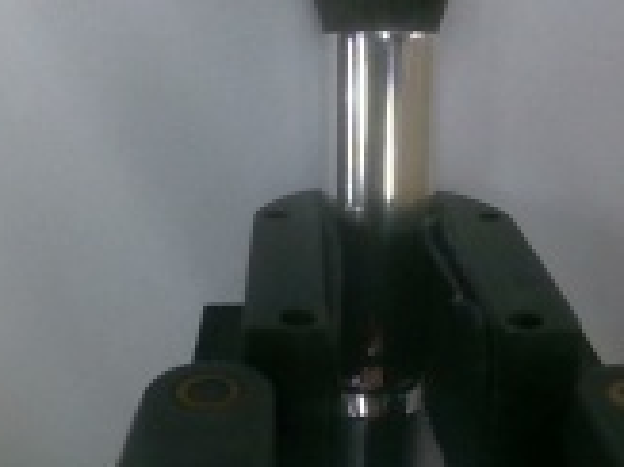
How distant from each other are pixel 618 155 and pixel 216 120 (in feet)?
0.169

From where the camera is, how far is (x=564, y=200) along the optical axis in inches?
4.22

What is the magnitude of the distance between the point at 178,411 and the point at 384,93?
1.45 inches

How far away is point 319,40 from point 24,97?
3.9 cm

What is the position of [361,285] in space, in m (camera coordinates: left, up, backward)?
(-0.005, -0.005, -0.086)

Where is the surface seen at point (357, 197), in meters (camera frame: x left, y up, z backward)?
(-0.005, 0.004, -0.085)

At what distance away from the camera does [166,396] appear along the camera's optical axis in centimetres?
6.6

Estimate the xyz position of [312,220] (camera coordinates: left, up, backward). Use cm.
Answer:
(0.0, 0.1, -8.5)

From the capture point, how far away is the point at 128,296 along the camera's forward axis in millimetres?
111

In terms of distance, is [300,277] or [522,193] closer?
[300,277]

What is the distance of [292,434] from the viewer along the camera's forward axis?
73mm

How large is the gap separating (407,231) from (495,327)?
0.061 ft

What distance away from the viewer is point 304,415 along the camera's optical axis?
0.236 feet

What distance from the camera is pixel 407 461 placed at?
8.9cm

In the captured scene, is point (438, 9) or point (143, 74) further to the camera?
point (143, 74)

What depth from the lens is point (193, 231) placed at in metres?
0.109

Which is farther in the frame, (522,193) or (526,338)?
(522,193)

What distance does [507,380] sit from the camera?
0.229 feet

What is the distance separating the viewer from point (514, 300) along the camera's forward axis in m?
0.072
